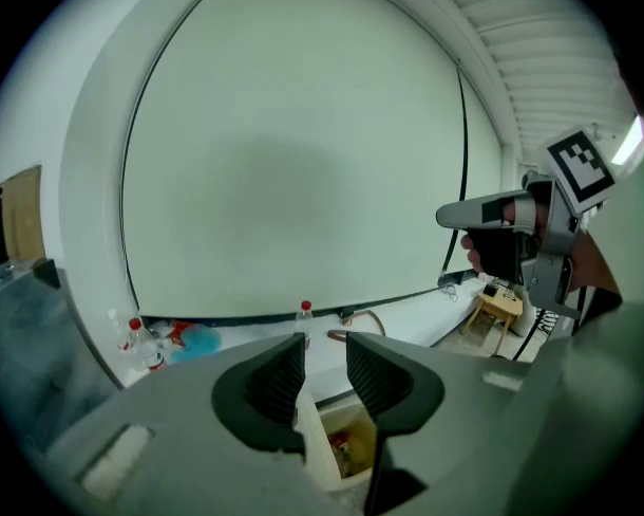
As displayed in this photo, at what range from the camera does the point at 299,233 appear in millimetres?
523

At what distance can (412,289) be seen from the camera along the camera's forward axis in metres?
0.91

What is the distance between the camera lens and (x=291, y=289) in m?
0.58

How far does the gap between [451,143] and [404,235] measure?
2.447ft

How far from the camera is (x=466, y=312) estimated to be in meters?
1.21

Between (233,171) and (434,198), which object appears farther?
(434,198)

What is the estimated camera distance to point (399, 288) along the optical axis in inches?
33.42

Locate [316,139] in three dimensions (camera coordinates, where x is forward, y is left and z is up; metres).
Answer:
(0.444, 0.018, 0.384)

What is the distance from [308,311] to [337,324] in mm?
318

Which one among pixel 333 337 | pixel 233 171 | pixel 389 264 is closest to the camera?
pixel 233 171

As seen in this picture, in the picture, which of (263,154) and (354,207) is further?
(354,207)

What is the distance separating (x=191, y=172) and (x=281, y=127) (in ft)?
0.96

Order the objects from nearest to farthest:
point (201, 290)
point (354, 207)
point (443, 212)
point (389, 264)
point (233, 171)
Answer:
point (443, 212)
point (233, 171)
point (201, 290)
point (354, 207)
point (389, 264)

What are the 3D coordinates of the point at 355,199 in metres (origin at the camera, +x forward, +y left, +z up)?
(0.567, -0.124, 0.219)

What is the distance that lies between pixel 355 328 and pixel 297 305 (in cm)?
33.6

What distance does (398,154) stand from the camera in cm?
58.5

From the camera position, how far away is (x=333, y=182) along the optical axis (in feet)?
1.68

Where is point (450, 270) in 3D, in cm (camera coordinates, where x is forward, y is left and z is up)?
(108.1, -103.4, -9.8)

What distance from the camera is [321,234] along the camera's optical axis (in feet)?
1.82

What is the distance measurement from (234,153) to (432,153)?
0.93 meters

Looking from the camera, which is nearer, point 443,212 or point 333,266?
point 443,212

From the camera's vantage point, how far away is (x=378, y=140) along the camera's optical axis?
52.8 cm

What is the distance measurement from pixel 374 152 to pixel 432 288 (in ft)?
3.35
